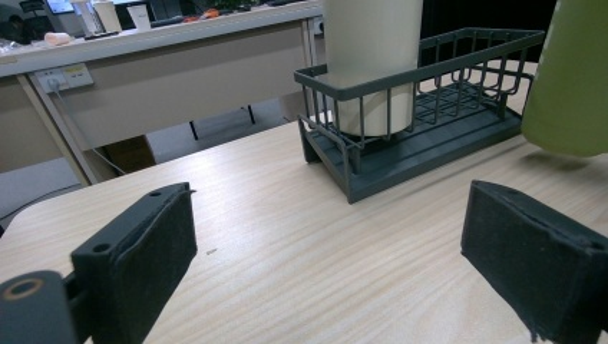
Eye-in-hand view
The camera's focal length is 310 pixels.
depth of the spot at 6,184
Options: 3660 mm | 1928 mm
1928 mm
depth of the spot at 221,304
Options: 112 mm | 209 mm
209 mm
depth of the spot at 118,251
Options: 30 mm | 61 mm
61 mm
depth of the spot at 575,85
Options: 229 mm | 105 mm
229 mm
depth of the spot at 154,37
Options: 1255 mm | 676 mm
1255 mm
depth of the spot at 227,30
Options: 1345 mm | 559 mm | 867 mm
1345 mm
